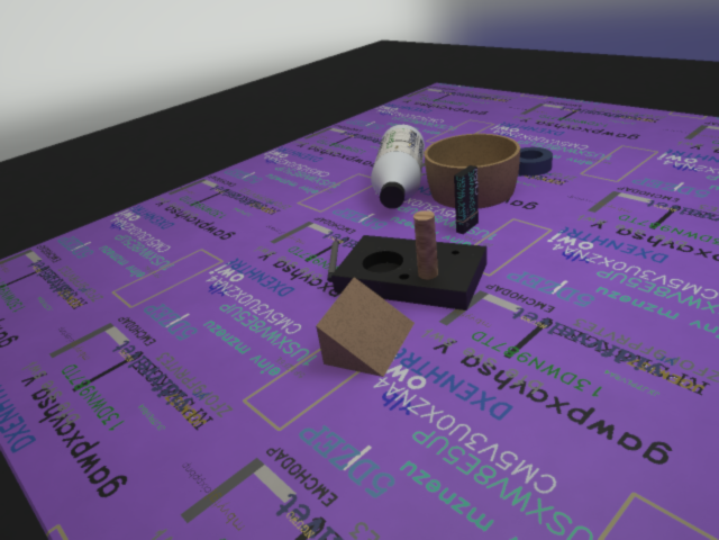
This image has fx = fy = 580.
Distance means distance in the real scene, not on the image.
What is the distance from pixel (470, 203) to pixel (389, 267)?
approximately 12 centimeters
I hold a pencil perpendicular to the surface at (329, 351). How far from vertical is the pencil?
approximately 90 deg
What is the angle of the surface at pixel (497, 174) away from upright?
approximately 2 deg
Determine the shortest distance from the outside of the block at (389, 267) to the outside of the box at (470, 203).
approximately 6 centimeters
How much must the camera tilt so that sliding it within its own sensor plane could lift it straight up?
approximately 31 deg
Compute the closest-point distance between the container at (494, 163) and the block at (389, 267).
approximately 11 centimeters
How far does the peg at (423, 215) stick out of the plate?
approximately 6 centimeters
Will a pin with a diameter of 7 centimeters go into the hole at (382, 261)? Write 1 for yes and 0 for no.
0
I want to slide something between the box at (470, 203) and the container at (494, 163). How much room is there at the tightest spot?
approximately 3 centimeters
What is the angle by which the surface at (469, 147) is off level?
approximately 87 deg
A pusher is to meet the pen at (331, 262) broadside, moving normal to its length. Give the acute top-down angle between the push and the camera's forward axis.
approximately 88 deg
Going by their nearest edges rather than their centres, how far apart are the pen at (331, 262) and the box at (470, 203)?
approximately 13 centimeters
